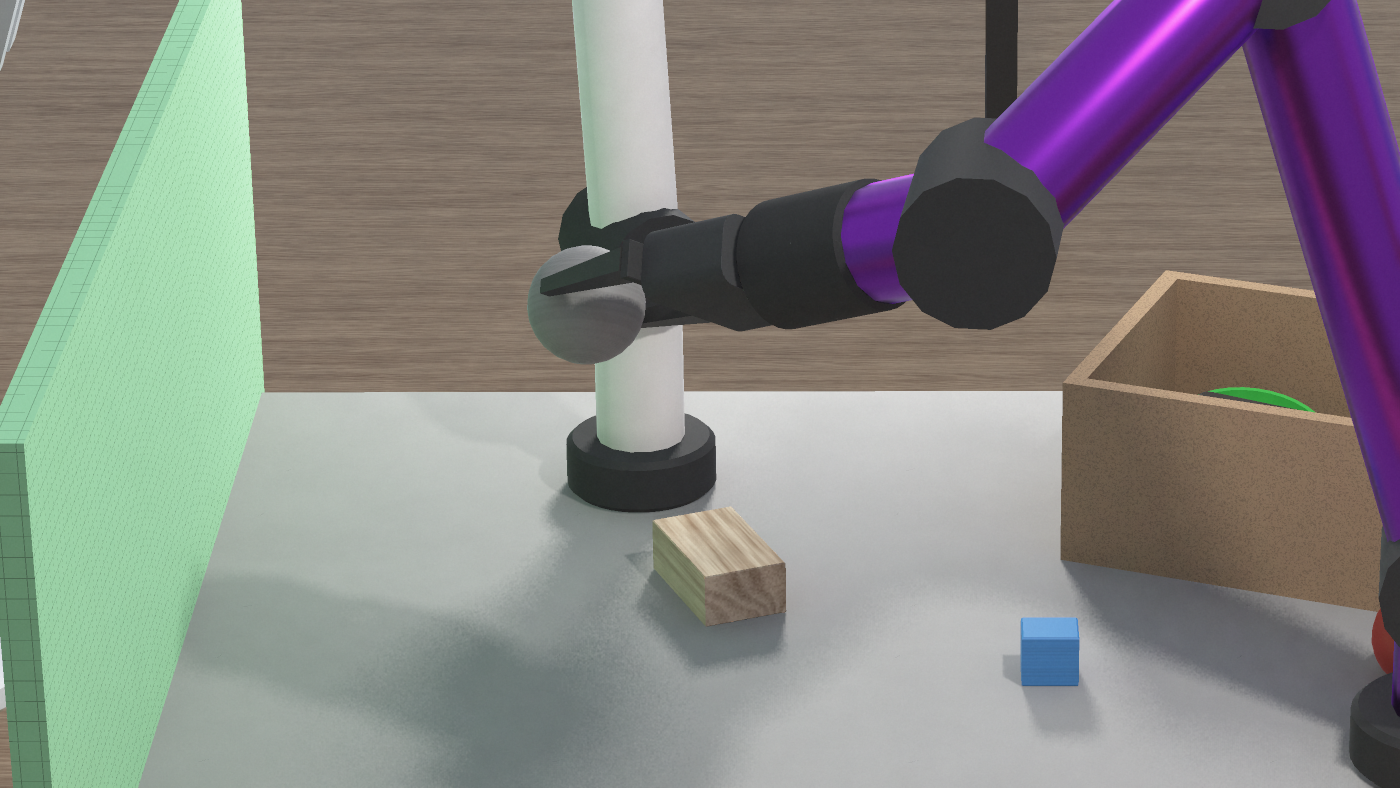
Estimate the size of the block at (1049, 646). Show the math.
Physical size ≈ 3.9 cm
Endpoints: (1049, 618), (1049, 685)
Size in the image = 685 - 618 = 67 px
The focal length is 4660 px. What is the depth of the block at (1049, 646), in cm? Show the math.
Depth = focal length · physical size / size in the image = 4660 · 3.9 / 67 = 271.3 cm
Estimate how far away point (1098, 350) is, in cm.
290.5
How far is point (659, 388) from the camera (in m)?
2.970
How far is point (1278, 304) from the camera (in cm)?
299.0
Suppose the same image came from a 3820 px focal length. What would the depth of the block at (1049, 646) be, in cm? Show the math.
Depth = focal length · physical size / size in the image = 3820 · 3.9 / 67 = 222.4 cm
